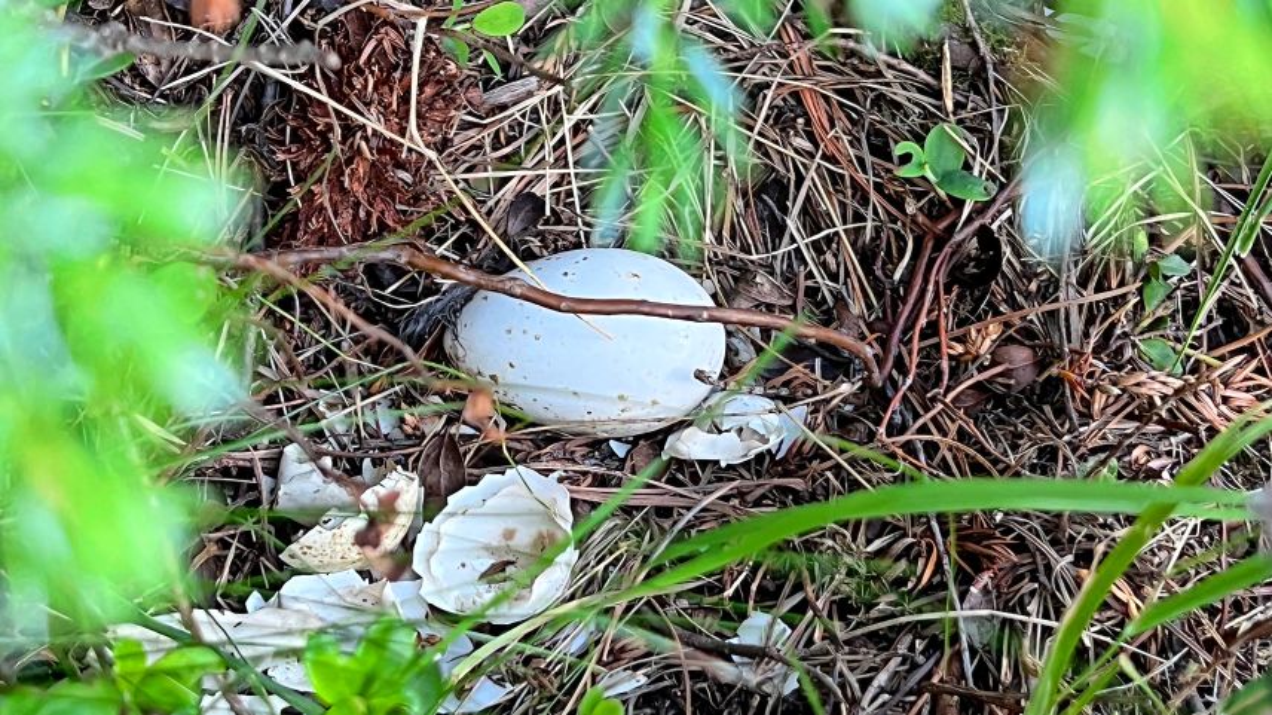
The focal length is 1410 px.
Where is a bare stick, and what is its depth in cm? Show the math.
Position in the image: (553, 298)
Edge pixels: (237, 257), (870, 351)
Apparent size = √((870 − 237)² + (351 − 257)²) = 640 px
Actual size ≈ 16.7 cm
Distance from the camera = focal length × actual size ÷ apparent size = 1410 × 16.7 ÷ 640 = 36.8 cm
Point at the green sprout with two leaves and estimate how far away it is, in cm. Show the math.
Position in the image: (942, 164)
Edge pixels: (902, 141), (993, 195)
Apparent size = √((993 − 902)² + (195 − 141)²) = 106 px
Actual size ≈ 3.2 cm
Distance from the camera = focal length × actual size ÷ apparent size = 1410 × 3.2 ÷ 106 = 42.6 cm
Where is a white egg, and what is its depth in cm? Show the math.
Position in the image: (592, 347)
Edge pixels: (446, 341), (722, 350)
Apparent size = √((722 − 446)² + (350 − 341)²) = 276 px
Actual size ≈ 7.7 cm
Distance from the camera = focal length × actual size ÷ apparent size = 1410 × 7.7 ÷ 276 = 39.3 cm
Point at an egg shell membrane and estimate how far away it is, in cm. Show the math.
Position in the image: (491, 546)
Edge pixels: (424, 596), (568, 492)
Apparent size = √((568 − 424)² + (596 − 492)²) = 178 px
Actual size ≈ 5.0 cm
Distance from the camera = focal length × actual size ÷ apparent size = 1410 × 5.0 ÷ 178 = 39.6 cm
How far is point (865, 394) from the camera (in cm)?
43.0
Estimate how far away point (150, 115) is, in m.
0.407
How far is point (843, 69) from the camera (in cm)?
43.5
